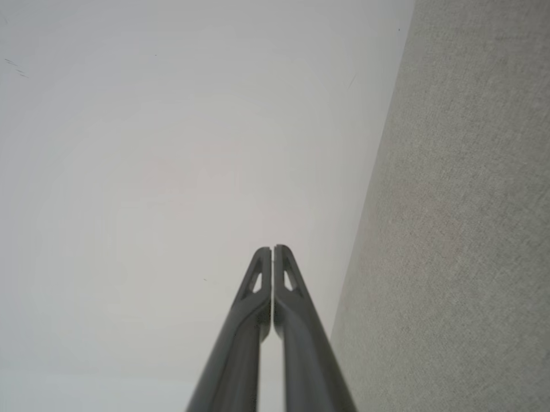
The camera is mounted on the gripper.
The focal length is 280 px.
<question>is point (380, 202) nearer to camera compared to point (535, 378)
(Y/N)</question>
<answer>N</answer>
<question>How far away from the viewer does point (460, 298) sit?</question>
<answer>approx. 0.202 m</answer>
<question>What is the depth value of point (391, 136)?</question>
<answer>approx. 0.340 m</answer>
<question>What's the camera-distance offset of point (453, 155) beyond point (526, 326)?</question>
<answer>approx. 0.066 m</answer>
